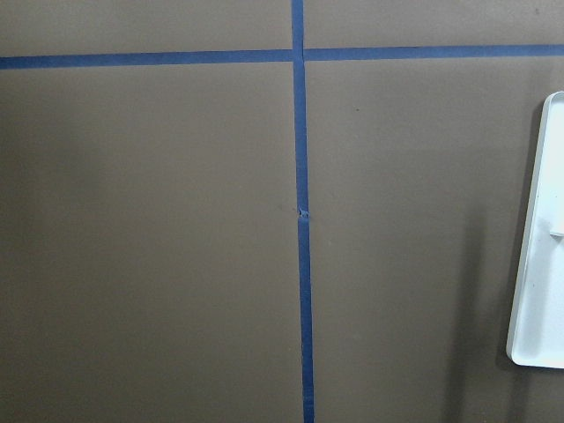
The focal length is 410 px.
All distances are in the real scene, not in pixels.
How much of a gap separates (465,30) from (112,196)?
0.331 m

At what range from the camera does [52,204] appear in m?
0.347

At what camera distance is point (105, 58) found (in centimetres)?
33.8

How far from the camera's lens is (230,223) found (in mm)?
353

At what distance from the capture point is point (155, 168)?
0.347 m

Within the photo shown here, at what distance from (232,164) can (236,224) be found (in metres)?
0.051

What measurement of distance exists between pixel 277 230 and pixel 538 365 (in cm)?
26.7

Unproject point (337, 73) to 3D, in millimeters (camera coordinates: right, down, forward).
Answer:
(46, -118, 345)

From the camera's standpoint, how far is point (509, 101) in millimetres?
352

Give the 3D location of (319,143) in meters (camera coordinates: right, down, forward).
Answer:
(0.032, -0.060, 0.350)

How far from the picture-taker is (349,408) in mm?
371

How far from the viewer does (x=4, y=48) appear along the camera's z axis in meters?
0.335

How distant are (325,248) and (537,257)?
0.619ft

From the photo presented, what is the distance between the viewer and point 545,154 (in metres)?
0.356

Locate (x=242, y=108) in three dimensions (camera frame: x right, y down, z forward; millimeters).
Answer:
(-33, -89, 345)

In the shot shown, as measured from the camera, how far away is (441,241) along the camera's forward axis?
0.360 meters

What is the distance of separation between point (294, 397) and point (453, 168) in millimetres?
247

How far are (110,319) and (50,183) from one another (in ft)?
0.416
